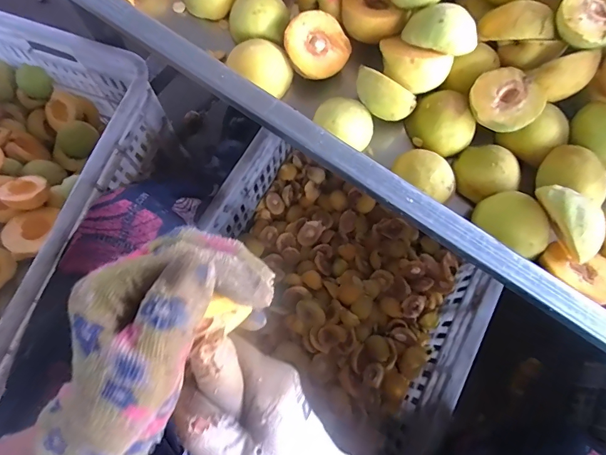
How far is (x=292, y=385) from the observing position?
0.225 meters

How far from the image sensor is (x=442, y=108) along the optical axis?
347 mm

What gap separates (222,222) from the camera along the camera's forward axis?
1.645 feet

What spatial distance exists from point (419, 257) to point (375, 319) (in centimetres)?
11.9

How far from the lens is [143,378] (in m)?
0.162

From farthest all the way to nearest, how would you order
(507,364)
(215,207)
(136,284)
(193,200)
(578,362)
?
(507,364) > (578,362) > (215,207) > (193,200) > (136,284)

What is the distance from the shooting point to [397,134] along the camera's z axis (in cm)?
40.5

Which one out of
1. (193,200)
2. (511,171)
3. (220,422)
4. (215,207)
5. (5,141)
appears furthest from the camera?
(5,141)

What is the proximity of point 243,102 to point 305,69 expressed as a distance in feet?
0.237

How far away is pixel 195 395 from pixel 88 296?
8.0 cm

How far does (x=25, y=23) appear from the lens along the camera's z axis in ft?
1.887

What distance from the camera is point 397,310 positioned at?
1.732 feet

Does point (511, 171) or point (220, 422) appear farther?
point (511, 171)

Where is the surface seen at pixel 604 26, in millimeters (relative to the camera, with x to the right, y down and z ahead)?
(245, -163, 318)

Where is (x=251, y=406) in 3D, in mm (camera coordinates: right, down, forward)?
(-28, 98, 215)

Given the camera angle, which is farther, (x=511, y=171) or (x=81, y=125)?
(x=81, y=125)

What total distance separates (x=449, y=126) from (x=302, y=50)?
150 mm

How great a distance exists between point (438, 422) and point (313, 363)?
16.7 cm

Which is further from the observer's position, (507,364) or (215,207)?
(507,364)

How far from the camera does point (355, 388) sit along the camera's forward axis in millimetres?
506

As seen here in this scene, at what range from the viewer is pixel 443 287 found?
0.558 meters

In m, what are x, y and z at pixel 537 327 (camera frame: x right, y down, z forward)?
(0.496, 0.211, 0.828)

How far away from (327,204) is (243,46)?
0.296 meters
